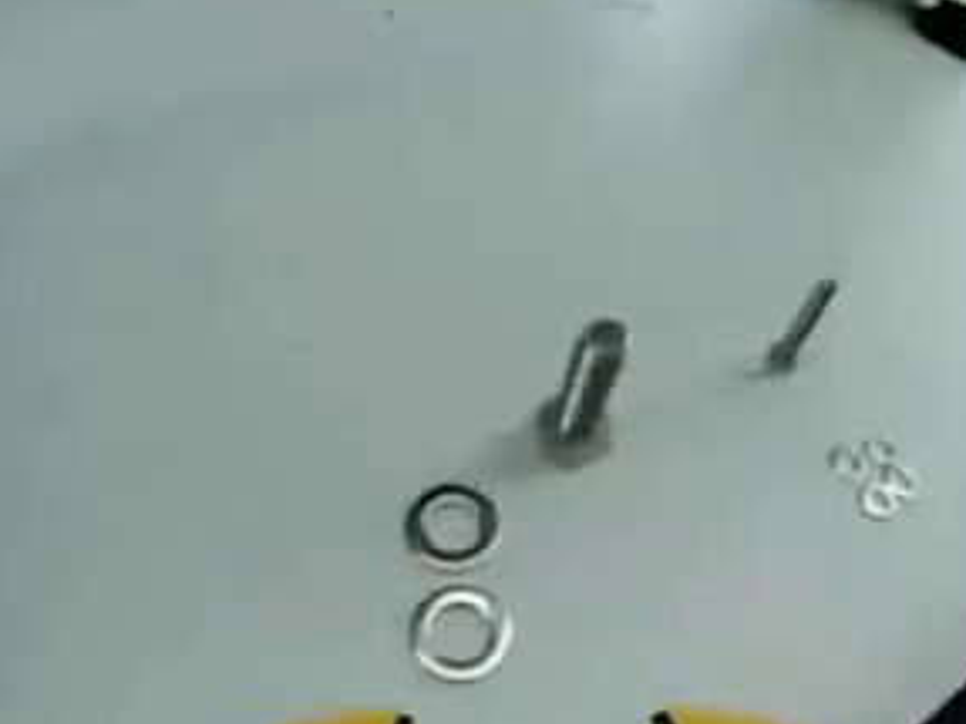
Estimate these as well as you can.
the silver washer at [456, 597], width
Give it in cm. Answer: 3.5 cm
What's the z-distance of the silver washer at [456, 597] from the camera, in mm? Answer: 256 mm
